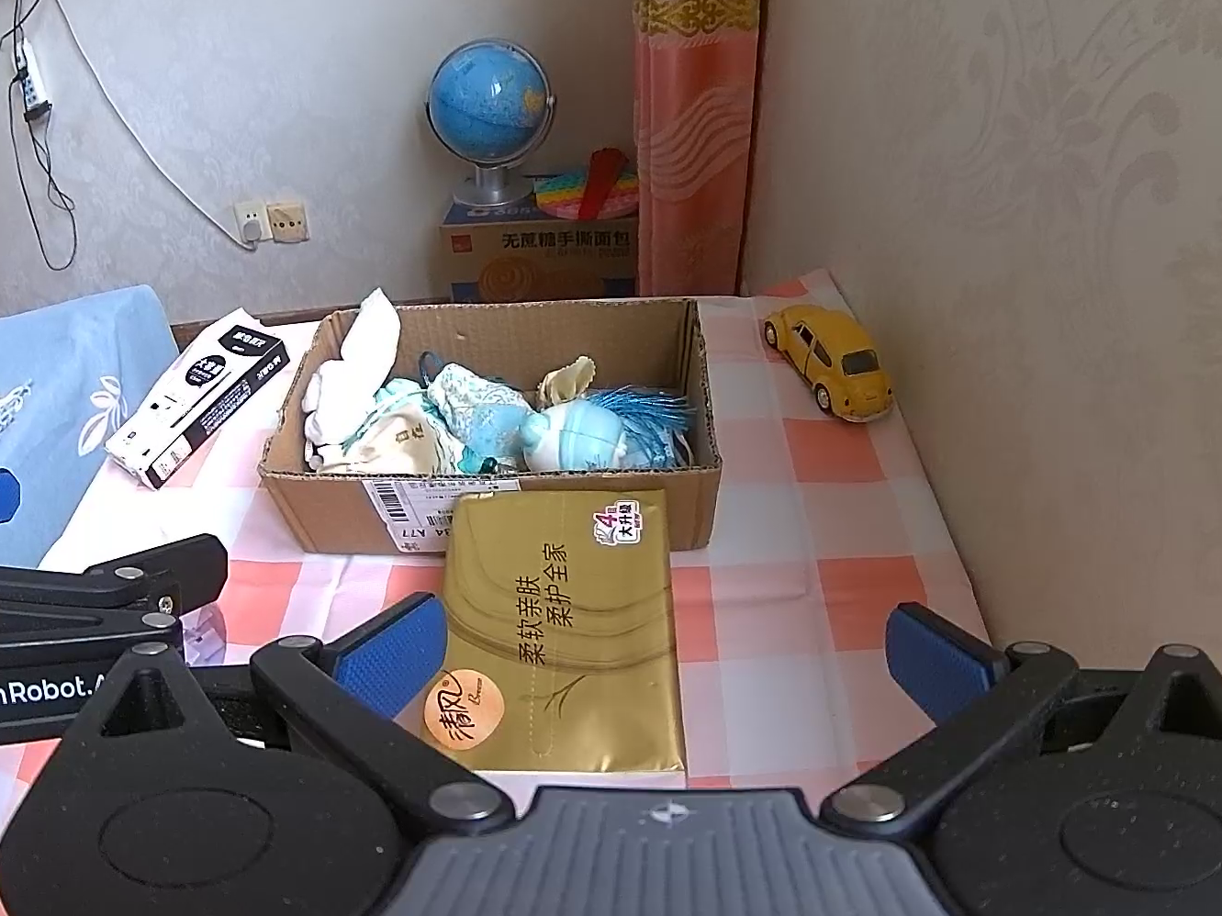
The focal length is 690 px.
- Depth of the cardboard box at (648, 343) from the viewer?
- 41.1 centimeters
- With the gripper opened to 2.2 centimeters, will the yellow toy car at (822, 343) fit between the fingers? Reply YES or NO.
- NO
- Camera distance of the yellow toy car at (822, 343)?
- 42.7 centimeters
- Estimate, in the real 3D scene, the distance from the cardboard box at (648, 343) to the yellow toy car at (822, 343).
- 11.2 centimeters
